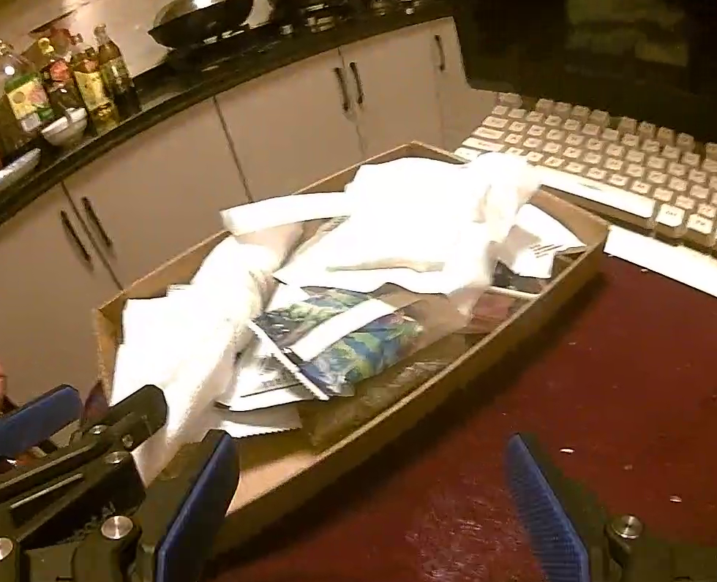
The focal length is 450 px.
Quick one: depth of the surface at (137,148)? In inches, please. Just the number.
31.7
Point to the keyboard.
(671,173)
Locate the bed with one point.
Not in the image.
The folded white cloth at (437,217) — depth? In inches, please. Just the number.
8.5
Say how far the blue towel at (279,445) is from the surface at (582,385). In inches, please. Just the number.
Blue towel not found.
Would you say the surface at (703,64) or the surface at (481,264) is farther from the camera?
surface at (703,64)
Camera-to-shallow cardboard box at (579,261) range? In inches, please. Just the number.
8.8
